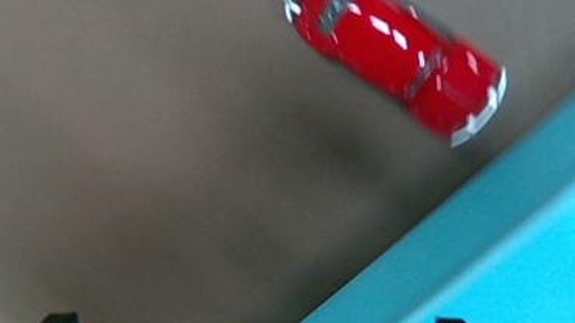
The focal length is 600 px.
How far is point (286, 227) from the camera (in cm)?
34.4
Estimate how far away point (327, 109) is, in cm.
32.8
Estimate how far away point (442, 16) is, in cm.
31.1
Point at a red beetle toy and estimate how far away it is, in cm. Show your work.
Location: (341, 10)
Edge pixels: (368, 81), (419, 11)
Size in pixels = √((419 − 368)² + (81 − 11)²) = 87 px
Actual size ≈ 4.4 cm
Distance = focal length × actual size ÷ size in pixels = 600 × 4.4 ÷ 87 = 30.3 cm
